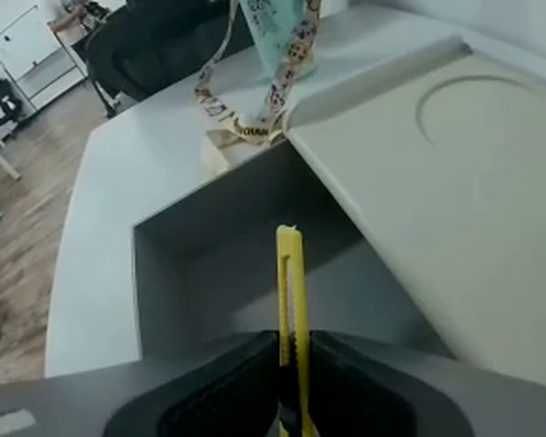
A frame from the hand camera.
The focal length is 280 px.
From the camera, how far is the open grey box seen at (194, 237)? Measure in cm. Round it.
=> Its depth is about 18 centimeters.
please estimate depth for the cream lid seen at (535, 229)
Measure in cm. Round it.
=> About 8 centimeters from the camera.
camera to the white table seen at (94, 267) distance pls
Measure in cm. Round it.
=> The camera is 24 centimeters from the white table seen at (94, 267).
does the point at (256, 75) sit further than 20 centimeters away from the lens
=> yes
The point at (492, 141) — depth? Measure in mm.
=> Close to 105 millimeters.
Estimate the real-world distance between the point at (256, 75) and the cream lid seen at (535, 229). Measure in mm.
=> Straight line: 401 millimeters.
